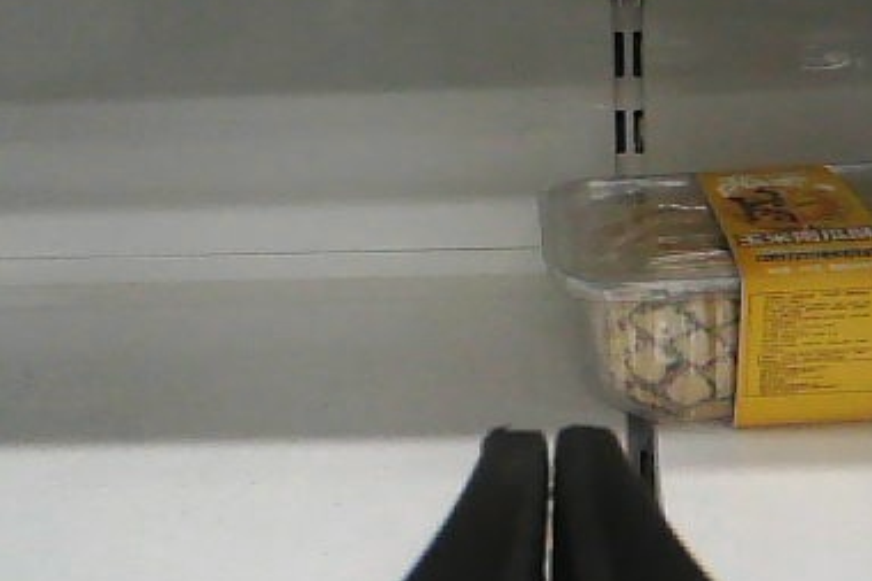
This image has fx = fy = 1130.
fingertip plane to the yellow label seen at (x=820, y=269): 36.4 cm
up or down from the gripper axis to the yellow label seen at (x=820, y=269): down
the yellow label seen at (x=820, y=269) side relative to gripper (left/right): right
